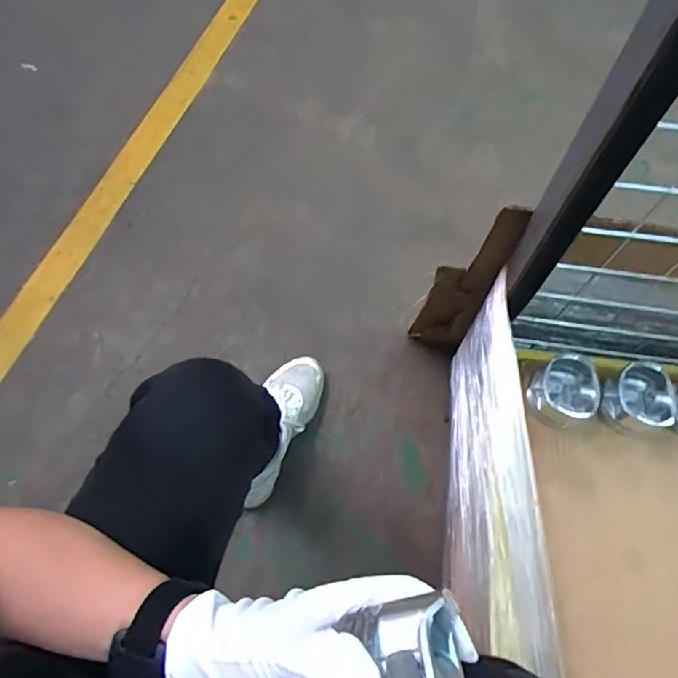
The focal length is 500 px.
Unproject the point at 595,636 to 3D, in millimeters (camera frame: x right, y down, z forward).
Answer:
(261, 302, 510)

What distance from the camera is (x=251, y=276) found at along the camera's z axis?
101.1 cm

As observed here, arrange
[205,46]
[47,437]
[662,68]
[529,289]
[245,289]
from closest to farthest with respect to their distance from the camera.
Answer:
[662,68], [529,289], [47,437], [245,289], [205,46]

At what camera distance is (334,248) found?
100.8 centimetres

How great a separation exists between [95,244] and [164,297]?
0.208 meters

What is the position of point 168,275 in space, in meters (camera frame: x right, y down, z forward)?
(-0.329, -0.123, 0.969)

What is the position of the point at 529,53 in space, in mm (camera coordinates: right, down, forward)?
(406, -607, 1066)

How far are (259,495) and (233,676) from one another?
1.777ft

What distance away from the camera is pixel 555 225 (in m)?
0.393

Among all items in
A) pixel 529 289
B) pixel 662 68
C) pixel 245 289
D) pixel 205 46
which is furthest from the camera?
pixel 205 46

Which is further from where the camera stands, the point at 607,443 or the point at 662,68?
the point at 607,443

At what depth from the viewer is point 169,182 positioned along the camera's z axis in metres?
1.086

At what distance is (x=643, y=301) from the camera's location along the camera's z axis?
0.534 m

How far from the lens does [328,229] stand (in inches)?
42.18

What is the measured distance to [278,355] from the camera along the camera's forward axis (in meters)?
0.933

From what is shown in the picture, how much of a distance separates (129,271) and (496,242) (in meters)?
0.726

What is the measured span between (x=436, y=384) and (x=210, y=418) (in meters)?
0.565

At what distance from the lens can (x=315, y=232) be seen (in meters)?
1.065

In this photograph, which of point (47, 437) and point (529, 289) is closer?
point (529, 289)

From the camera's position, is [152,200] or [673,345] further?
[152,200]

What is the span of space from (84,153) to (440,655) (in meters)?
1.270

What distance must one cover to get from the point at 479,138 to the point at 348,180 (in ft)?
1.062

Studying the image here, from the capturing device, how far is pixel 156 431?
393 mm
